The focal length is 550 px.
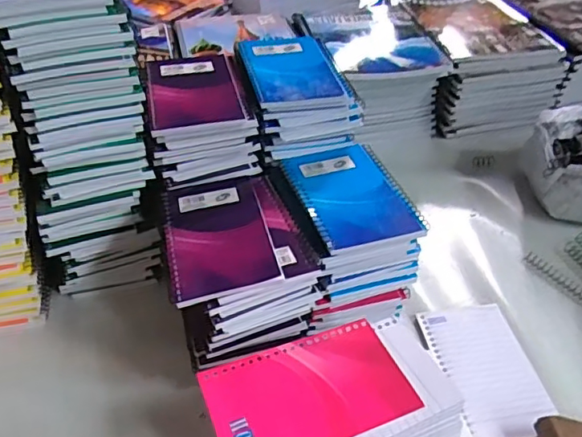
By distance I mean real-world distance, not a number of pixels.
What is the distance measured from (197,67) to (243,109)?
0.292ft

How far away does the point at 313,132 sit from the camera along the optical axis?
20.10 inches

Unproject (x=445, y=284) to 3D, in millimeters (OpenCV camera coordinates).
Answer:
(156, 67, 556)

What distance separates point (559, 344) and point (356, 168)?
241mm

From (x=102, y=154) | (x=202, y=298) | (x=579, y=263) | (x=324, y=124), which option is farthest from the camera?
(x=579, y=263)

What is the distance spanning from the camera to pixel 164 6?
40.83 inches

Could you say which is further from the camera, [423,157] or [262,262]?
[423,157]

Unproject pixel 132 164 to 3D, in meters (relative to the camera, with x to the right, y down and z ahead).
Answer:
(-0.136, -0.047, 0.472)

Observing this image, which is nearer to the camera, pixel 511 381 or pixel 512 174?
pixel 511 381

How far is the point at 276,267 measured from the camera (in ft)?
1.328

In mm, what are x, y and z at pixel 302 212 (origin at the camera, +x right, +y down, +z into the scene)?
(9, -5, 467)

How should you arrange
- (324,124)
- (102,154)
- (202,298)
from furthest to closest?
(324,124), (102,154), (202,298)

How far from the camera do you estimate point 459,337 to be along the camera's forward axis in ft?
1.634

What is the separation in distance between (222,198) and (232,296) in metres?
0.104

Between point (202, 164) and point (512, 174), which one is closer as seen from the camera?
point (202, 164)

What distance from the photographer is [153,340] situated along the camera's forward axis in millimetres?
492

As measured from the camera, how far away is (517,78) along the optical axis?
71.2 cm

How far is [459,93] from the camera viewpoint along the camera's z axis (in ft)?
2.300

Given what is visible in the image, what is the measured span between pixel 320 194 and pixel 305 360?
0.155 meters

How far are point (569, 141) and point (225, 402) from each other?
1.549ft

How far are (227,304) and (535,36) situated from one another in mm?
592

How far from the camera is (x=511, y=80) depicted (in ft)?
2.333

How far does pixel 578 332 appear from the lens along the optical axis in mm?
506
